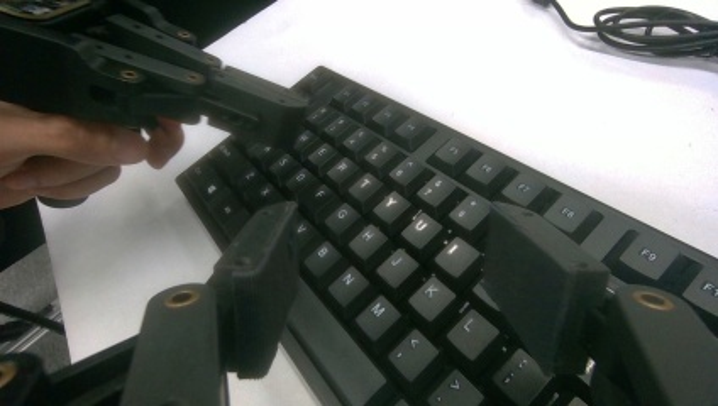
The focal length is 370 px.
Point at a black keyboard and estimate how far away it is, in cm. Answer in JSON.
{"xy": [397, 339], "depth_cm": 13.4}
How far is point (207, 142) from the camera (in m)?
0.277
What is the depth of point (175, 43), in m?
0.167
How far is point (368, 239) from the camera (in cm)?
16.0
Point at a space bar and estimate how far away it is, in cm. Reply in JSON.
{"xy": [358, 383], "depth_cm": 12.9}
